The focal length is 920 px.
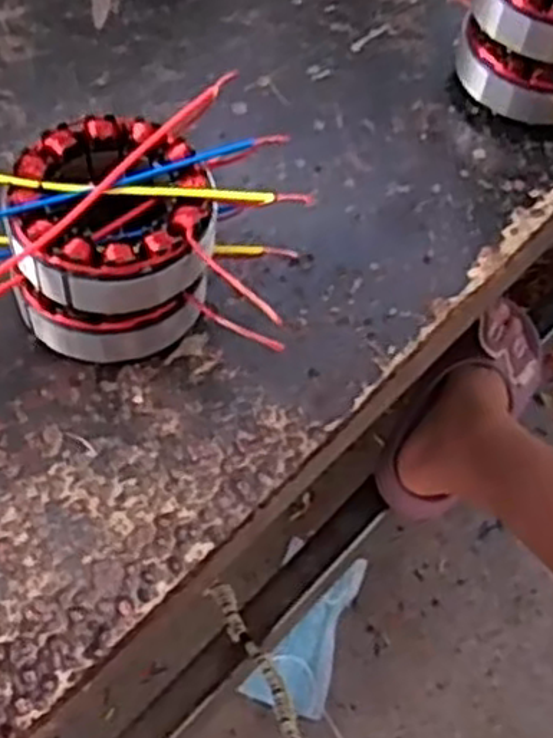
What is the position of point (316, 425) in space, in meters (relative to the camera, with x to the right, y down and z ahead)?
(0.018, 0.026, 0.416)

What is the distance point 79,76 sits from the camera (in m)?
0.523

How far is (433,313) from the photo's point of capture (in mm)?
453

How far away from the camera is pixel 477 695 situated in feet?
2.939

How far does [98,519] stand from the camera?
1.268 ft

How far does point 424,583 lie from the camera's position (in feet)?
3.153

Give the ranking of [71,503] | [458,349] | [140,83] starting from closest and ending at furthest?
[71,503], [140,83], [458,349]

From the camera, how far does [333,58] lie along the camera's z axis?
54.5cm

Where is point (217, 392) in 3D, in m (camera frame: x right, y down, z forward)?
(-0.027, 0.011, 0.424)

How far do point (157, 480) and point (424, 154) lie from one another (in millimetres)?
240

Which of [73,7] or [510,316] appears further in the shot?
[510,316]

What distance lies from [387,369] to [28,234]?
0.571 feet

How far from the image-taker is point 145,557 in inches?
14.95

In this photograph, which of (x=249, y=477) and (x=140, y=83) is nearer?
(x=249, y=477)

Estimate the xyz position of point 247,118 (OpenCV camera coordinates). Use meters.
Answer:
(-0.016, -0.138, 0.515)

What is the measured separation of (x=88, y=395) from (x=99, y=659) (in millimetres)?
120

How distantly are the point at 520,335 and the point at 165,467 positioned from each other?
55.2cm

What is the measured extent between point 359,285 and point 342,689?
0.568 metres

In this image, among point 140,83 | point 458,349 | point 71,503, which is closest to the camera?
point 71,503

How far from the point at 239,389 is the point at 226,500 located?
0.056 m

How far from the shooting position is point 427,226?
48.2 cm

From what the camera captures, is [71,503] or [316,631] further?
[316,631]

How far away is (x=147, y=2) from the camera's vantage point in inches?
21.99
